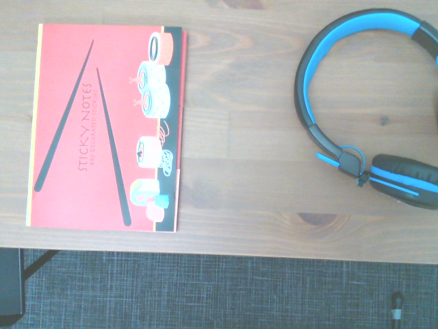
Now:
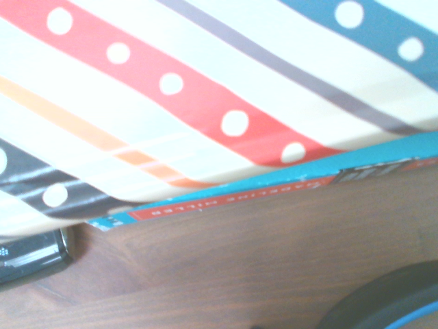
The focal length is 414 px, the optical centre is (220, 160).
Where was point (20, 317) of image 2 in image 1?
[207, 14]
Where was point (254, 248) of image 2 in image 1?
[311, 9]
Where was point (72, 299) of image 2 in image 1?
[231, 12]
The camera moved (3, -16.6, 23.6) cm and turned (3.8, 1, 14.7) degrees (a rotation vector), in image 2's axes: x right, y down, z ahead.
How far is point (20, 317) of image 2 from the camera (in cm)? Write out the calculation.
Same point in image 1: (207, 14)
Lens distortion: small
Corrected for the turn = (207, 14) rotated by (-3.8, -1, -14.7) degrees = (168, 53)
Parallax in y = 53 - 317 = -264 px
Pixels from centre = 53 - 160 = -107 px
Depth = (focal length * move down - pixels from centre * move ahead) / parallax = (414 * (-16.6) - (-107) * 23.6) / (-264) = (-6872.4 - (-2525.2)) / (-264) = -4347.2 / (-264) = 16.5 cm
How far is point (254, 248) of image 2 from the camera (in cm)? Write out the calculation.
Same point in image 1: (311, 9)
Lens distortion: small
Corrected for the turn = (311, 9) rotated by (-3.8, -1, -14.7) degrees = (265, 23)
Parallax in y = 23 - 248 = -225 px
Pixels from centre = 23 - 160 = -137 px
Depth = (focal length * move down - pixels from centre * move ahead) / parallax = (414 * (-16.6) - (-137) * 23.6) / (-225) = (-6872.4 - (-3233.2)) / (-225) = -3639.2 / (-225) = 16.2 cm
